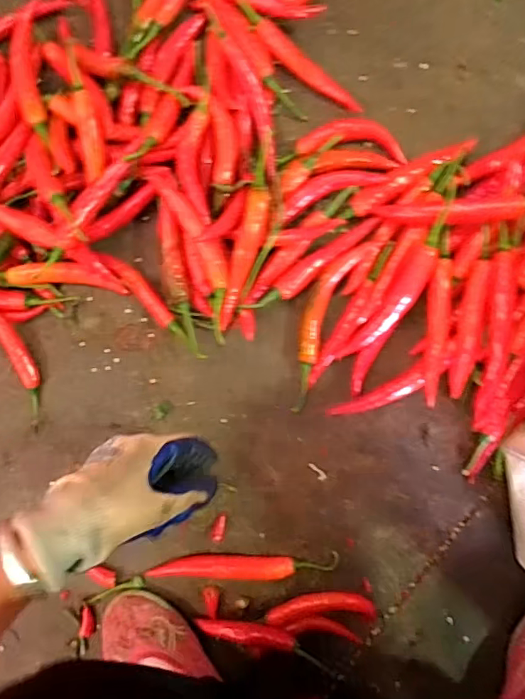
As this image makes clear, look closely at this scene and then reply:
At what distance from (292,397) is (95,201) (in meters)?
0.270

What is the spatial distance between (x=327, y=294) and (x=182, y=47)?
0.294m

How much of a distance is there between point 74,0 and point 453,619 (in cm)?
73.7

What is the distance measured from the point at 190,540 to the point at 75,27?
0.552 meters

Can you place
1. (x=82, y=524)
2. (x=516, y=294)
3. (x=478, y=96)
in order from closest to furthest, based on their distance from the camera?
1. (x=82, y=524)
2. (x=516, y=294)
3. (x=478, y=96)

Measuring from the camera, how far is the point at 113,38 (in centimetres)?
50.5

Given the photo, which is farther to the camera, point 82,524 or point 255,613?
point 255,613

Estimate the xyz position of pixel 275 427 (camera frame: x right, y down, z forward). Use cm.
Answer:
(1.3, 7.9, 49.9)

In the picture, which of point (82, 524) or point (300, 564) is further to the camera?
point (300, 564)

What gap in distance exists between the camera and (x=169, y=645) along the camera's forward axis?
48.0cm

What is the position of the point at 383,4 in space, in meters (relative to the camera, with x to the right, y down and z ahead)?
(0.124, -0.355, 0.487)

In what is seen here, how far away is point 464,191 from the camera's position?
46.9cm

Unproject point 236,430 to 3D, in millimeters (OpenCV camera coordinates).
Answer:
(-26, 82, 503)

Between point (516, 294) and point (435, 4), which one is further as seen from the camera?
point (435, 4)

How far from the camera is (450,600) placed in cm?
48.8

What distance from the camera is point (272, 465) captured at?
19.74 inches

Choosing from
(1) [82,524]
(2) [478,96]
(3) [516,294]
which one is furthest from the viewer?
(2) [478,96]

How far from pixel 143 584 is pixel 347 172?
18.20 inches

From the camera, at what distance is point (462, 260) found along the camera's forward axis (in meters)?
0.456

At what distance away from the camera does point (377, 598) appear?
19.46 inches

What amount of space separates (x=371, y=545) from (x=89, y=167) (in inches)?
18.26

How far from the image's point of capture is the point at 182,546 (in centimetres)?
51.1

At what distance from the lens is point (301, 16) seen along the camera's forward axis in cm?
47.5
